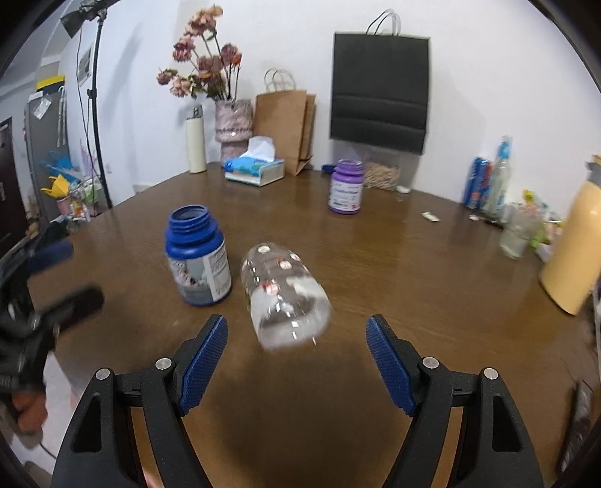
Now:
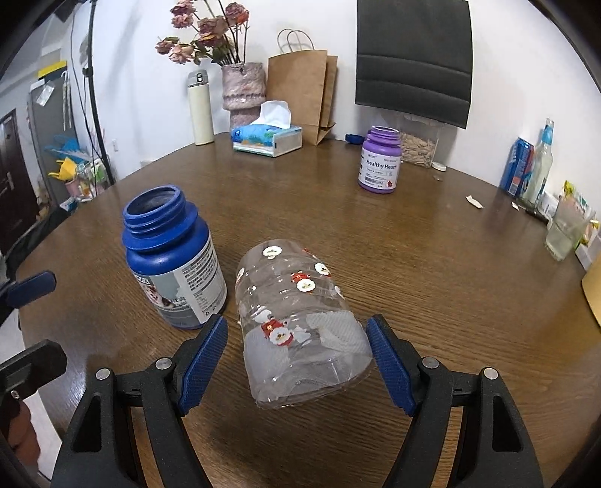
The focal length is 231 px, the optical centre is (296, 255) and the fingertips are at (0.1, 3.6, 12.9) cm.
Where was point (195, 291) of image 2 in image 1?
[214, 274]
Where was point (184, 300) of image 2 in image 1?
[205, 280]
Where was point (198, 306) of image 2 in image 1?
[214, 286]
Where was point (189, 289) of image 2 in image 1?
[210, 272]
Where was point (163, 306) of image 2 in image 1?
[189, 286]
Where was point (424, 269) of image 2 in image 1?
[392, 274]
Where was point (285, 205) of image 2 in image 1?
[270, 225]
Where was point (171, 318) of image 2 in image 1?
[193, 296]
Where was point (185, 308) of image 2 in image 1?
[205, 287]
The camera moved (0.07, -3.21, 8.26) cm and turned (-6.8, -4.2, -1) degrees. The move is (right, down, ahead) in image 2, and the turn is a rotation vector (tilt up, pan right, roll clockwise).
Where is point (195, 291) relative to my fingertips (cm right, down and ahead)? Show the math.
Same point in image 1: (214, 274)
Lens distortion: small
Without the rotation = (214, 274) rotated by (6.8, 4.2, 1) degrees = (233, 245)
Parallax in y = 245 - 291 = -46 px
Pixels from centre = 245 - 255 = -10 px
Depth = (focal length × move down - pixels from centre × move ahead) / parallax = (231 × (-3.21) - (-10) × 8.26) / (-46) = (-741.51 - (-82.6)) / (-46) = -658.91 / (-46) = 14.3 cm
Right of the camera ≈ -6.8 cm
Down from the camera ≈ 2.4 cm
From the fingertips = (right, down, depth) - fingertips = (-6.8, 2.4, 14.3) - (0.1, 3.6, 12.9) = (-6.9, -1.2, 1.4) cm
Between the fingers? no
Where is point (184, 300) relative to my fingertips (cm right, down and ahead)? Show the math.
Same point in image 1: (205, 280)
Lens distortion: large, but it has little effect on this depth
Without the rotation = (205, 280) rotated by (6.8, 4.2, 1) degrees = (224, 251)
Parallax in y = 251 - 300 = -49 px
Pixels from centre = 251 - 255 = -4 px
Depth = (focal length × move down - pixels from centre × move ahead) / parallax = (231 × (-3.21) - (-4) × 8.26) / (-49) = (-741.51 - (-33.04)) / (-49) = -708.47 / (-49) = 14.5 cm
Right of the camera ≈ -7.8 cm
Down from the camera ≈ 3.1 cm
From the fingertips = (right, down, depth) - fingertips = (-7.8, 3.1, 14.5) - (0.1, 3.6, 12.9) = (-7.9, -0.5, 1.6) cm
Between the fingers? no
